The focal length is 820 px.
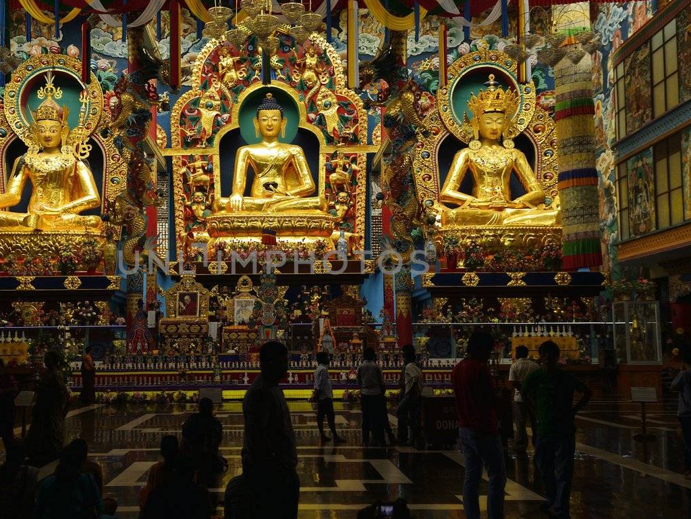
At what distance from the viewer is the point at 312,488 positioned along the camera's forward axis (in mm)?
7625

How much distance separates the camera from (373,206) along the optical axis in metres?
26.9

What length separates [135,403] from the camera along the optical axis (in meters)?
17.0

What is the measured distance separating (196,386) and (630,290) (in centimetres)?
1044

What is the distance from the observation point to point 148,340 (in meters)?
20.2

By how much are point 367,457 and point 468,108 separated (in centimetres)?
1870

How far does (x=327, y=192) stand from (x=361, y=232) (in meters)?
1.64

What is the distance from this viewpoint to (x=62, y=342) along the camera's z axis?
21363mm

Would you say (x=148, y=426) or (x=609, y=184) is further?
(x=609, y=184)

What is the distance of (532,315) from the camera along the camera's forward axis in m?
23.1

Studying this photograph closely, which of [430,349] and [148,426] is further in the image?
[430,349]

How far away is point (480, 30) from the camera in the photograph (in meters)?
24.1

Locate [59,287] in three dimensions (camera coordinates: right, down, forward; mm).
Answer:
(-7954, 780, 22327)

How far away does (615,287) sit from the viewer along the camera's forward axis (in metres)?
21.0

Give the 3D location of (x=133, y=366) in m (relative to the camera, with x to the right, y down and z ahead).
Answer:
(-4.78, 2.41, 18.24)

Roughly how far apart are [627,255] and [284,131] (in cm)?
1110

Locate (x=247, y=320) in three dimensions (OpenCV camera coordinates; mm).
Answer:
(-2528, 1582, 21218)

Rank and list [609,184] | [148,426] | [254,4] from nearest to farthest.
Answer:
[148,426], [254,4], [609,184]

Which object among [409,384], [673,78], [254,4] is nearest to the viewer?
[409,384]

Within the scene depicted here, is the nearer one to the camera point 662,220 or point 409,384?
point 409,384

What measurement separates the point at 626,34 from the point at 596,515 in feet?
66.8

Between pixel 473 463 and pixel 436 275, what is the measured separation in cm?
1719

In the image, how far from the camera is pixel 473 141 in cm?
2613
